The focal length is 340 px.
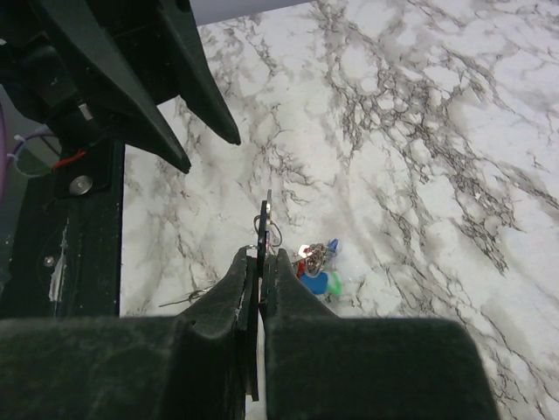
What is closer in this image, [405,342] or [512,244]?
[405,342]

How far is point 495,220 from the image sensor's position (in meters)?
0.354

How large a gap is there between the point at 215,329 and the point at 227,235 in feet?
1.029

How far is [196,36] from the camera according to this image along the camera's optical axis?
0.189 meters

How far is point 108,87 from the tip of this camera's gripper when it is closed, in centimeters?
13.0

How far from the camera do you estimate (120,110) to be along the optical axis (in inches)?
7.42

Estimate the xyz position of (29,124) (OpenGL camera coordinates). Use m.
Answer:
(-0.374, 0.130, -0.500)

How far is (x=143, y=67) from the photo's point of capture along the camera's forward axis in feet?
0.705

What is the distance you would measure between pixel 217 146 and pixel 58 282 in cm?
23.8

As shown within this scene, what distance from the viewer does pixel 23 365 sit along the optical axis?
0.031 m

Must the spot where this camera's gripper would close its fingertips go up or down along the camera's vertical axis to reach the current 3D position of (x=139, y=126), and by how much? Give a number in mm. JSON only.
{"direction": "up", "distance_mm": 67}

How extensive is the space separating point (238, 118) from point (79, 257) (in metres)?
0.260

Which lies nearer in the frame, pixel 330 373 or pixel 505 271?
pixel 330 373

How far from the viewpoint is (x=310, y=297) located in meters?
0.091

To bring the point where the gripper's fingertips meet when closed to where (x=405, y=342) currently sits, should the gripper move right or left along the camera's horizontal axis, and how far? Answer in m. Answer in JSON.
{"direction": "right", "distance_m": 0.017}

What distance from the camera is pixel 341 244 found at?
0.357 m

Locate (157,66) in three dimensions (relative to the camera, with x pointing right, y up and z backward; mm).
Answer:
(-81, 94, -220)

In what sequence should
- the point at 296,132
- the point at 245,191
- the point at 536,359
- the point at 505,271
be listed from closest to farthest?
the point at 536,359
the point at 505,271
the point at 245,191
the point at 296,132

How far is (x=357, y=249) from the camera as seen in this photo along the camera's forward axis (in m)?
0.352

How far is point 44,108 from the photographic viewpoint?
37.5 centimetres

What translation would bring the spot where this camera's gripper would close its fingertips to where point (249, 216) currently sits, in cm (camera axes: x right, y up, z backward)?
(-3.1, 1.5, -23.7)

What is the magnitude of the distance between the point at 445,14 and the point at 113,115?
22.58 inches

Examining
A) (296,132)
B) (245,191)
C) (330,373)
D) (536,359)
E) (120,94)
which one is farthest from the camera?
(296,132)

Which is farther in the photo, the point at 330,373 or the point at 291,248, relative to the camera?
the point at 291,248

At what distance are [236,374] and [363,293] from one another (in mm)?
271

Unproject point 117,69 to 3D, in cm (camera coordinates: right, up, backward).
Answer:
(-8.3, 7.2, -17.1)

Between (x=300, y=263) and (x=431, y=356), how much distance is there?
31.4 cm
